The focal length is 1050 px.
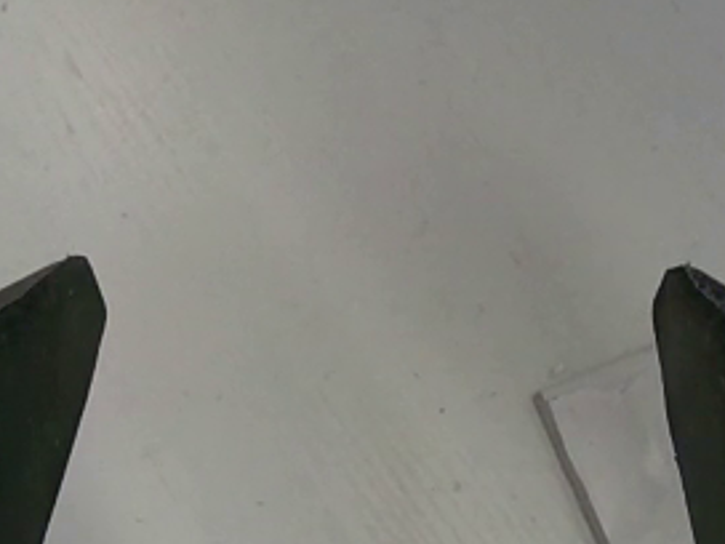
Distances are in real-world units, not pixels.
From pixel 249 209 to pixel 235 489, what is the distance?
0.302ft

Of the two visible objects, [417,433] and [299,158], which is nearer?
[417,433]

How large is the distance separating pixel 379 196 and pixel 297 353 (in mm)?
61

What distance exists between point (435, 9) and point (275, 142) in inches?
3.21

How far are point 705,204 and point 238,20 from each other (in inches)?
7.12

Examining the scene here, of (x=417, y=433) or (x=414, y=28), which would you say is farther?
(x=414, y=28)

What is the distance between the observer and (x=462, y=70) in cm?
37.6

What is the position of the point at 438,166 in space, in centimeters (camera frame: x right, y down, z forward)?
(2.7, -3.7, 36.2)

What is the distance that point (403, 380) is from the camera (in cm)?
33.5

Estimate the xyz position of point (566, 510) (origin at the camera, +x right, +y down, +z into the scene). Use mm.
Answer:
(63, 72, 323)

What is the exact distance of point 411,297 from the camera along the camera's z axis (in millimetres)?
345

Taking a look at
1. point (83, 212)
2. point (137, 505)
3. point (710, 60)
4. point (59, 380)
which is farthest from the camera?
point (710, 60)

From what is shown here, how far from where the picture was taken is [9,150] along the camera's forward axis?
1.181 ft

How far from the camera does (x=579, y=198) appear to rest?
36.0cm

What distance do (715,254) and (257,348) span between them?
0.518 ft

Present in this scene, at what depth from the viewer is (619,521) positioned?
31.8 cm

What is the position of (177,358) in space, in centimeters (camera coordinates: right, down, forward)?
(-5.8, 2.7, 33.6)

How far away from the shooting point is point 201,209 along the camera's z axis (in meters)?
0.355

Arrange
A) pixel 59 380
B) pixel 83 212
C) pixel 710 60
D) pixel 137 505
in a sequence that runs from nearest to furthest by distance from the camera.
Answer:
pixel 59 380 < pixel 137 505 < pixel 83 212 < pixel 710 60

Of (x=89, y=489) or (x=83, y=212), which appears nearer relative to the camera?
(x=89, y=489)

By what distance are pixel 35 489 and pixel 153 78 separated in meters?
0.259

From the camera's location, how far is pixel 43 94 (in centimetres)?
36.8

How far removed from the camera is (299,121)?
367 millimetres
